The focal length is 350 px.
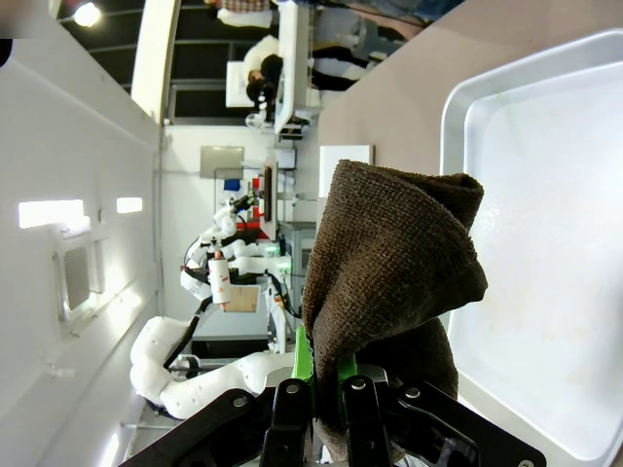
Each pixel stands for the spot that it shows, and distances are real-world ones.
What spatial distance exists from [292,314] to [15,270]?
1.96 meters

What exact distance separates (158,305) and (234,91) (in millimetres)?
3554

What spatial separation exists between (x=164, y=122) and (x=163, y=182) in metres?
1.04

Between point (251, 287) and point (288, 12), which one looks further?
point (251, 287)

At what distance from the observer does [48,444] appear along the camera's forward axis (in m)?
1.70

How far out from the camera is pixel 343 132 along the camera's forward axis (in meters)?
0.87

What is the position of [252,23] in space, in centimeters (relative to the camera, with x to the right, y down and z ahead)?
(-88.7, -325.4, 460.1)

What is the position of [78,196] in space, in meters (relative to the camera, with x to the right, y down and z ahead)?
(-2.105, -0.403, 2.713)

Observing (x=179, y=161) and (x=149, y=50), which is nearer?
(x=149, y=50)

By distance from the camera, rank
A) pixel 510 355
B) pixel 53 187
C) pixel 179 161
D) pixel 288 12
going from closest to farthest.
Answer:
pixel 510 355, pixel 288 12, pixel 53 187, pixel 179 161

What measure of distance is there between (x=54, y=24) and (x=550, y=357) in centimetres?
323.2

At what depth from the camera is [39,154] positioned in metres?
2.01

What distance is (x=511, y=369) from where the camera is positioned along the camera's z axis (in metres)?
0.31

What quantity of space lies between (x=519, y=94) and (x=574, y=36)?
0.301 feet

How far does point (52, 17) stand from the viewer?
5.784 ft

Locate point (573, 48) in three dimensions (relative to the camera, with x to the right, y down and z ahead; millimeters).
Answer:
(210, -154, 197)

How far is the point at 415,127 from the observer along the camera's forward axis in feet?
1.69

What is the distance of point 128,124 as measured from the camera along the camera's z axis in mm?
3948

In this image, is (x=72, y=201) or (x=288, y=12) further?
(x=72, y=201)

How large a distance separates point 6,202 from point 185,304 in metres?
4.48

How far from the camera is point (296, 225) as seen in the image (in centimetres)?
269.1

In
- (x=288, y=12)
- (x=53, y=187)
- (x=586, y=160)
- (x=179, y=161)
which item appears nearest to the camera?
(x=586, y=160)

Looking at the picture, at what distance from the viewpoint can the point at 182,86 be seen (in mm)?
5421
